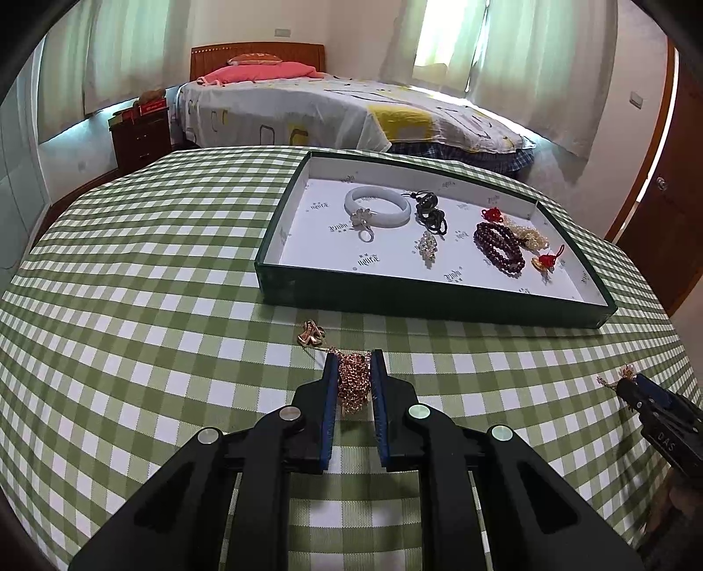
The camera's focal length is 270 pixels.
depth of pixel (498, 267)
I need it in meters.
0.234 m

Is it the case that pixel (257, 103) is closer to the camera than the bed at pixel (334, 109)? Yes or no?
no

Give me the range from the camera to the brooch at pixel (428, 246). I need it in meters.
0.230 m

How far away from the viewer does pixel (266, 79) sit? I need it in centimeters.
136.4 cm

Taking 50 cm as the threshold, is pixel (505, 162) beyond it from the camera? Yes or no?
yes

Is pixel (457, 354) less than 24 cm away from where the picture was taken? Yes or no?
yes

